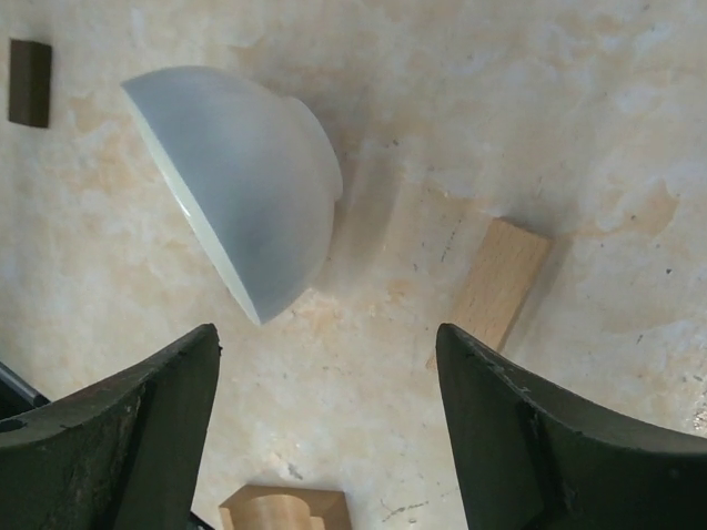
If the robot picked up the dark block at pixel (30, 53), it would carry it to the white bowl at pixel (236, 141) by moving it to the right in the frame.
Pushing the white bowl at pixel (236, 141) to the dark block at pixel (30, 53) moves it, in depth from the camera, farther
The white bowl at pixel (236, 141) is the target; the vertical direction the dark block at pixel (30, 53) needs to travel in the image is down.
